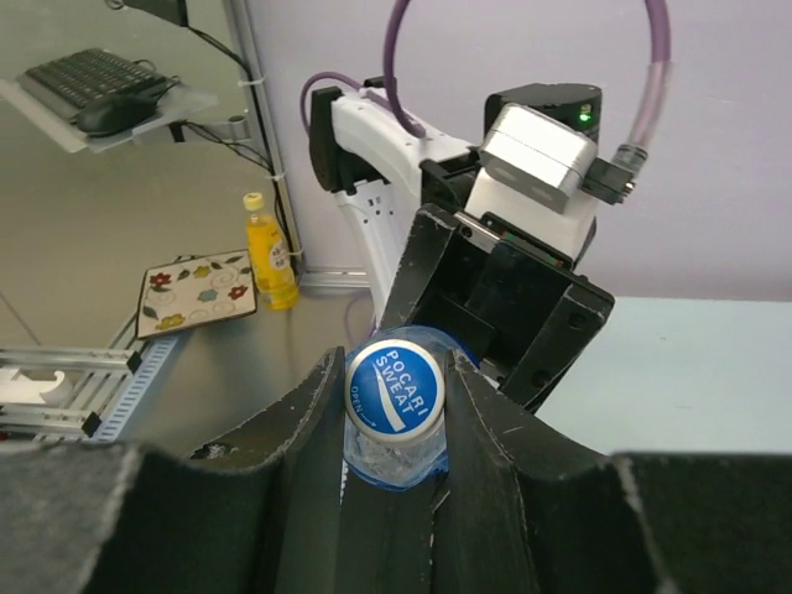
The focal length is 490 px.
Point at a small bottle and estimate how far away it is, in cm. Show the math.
Pixel: (267, 248)
Edge pixels: (250, 255), (286, 246)
Apparent size = sqrt((286 - 250)^2 + (255 - 246)^2) = 37 px
Physical size ≈ 6.1 cm
Depth = focal length * physical size / apparent size = 490 * 6.1 / 37 = 80.8 cm
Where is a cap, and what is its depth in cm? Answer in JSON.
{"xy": [254, 201], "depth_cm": 76.2}
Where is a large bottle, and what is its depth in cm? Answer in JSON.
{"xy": [394, 389], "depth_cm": 10.6}
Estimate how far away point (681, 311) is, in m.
0.84
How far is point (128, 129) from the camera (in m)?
0.61
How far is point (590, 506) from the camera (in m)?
0.03
